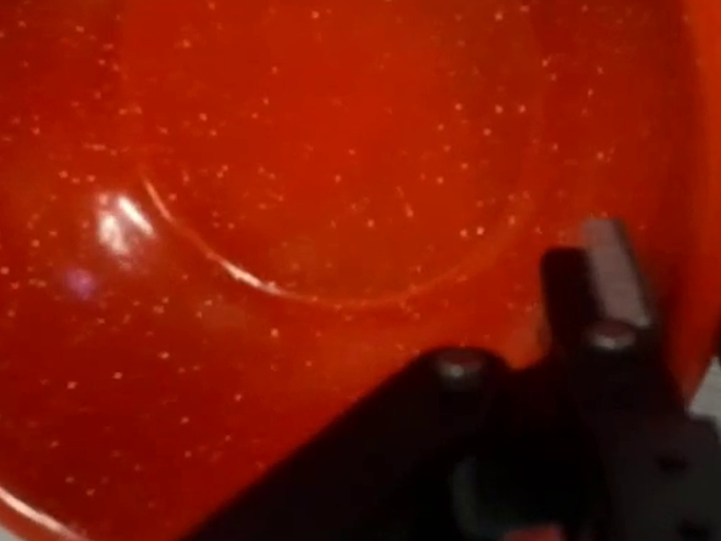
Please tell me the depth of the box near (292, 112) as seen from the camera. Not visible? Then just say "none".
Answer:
none
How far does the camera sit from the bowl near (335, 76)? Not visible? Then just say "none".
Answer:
0.204 metres.
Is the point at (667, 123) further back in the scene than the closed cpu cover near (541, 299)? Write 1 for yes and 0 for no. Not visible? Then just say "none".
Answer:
none
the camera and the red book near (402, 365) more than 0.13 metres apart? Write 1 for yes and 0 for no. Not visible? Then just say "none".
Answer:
none
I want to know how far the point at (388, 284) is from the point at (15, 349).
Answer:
0.070 metres.
